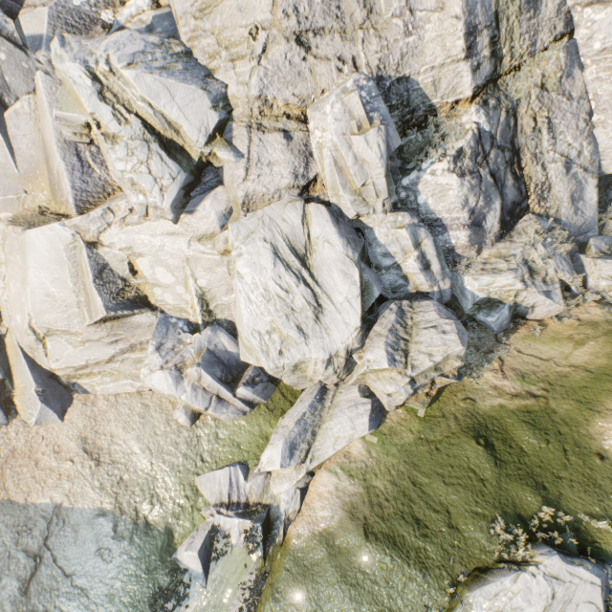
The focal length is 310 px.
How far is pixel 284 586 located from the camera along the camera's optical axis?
9.13m

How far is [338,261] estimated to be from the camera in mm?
10328

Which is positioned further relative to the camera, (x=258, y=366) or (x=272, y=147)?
(x=258, y=366)

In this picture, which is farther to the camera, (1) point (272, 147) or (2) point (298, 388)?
(2) point (298, 388)

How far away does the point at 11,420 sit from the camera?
12.9m

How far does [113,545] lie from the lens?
36.3ft

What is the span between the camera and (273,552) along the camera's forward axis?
10102 millimetres

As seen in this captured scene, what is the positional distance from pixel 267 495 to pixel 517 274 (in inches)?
457

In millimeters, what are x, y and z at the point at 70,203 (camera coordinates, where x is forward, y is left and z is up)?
(11500, 8859, 3863)

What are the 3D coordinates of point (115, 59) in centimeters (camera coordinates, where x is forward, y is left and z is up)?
(955, 595, 768)

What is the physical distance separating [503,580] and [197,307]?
40.1 feet

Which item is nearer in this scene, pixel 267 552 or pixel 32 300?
pixel 267 552

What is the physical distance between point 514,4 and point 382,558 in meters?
17.4

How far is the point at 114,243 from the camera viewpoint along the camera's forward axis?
1173cm

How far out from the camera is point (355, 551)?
9023 millimetres

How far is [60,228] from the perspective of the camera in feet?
38.1

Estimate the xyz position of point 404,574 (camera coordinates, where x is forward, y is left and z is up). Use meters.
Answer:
(8.29, -2.66, -7.27)

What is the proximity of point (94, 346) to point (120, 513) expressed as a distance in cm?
648

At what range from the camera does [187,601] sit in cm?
1008

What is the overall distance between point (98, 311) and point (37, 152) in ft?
20.7

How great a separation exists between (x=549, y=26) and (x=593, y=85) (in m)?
2.58
